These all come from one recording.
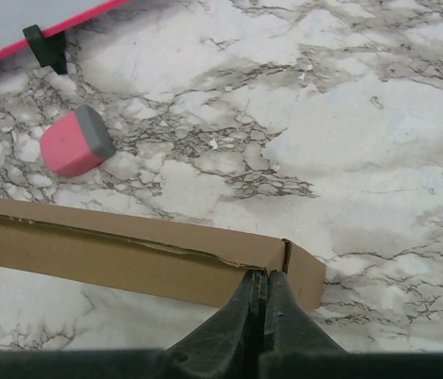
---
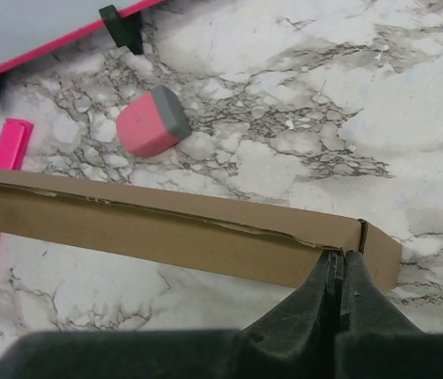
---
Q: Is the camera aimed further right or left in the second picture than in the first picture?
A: left
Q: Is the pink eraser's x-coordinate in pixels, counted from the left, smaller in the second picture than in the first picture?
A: no
